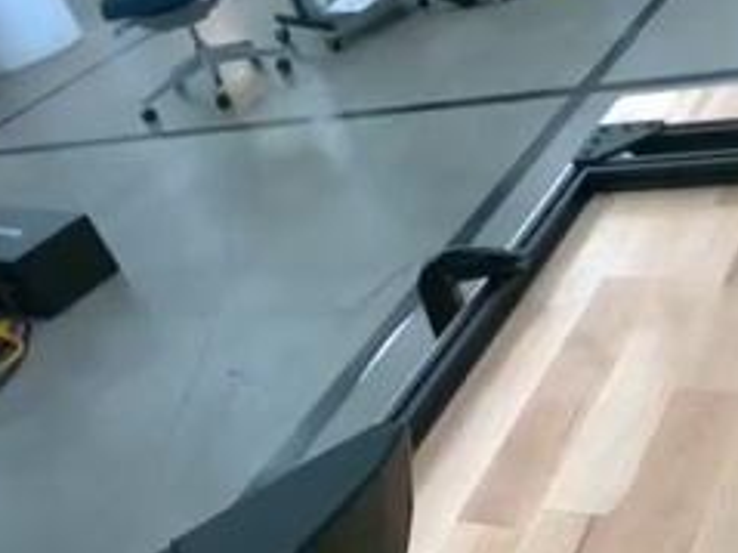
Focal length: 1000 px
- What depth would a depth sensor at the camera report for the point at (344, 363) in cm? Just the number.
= 252
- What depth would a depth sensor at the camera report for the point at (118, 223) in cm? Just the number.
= 398
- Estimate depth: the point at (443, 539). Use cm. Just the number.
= 52
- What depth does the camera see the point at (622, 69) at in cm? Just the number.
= 348
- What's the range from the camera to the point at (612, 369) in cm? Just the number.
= 58
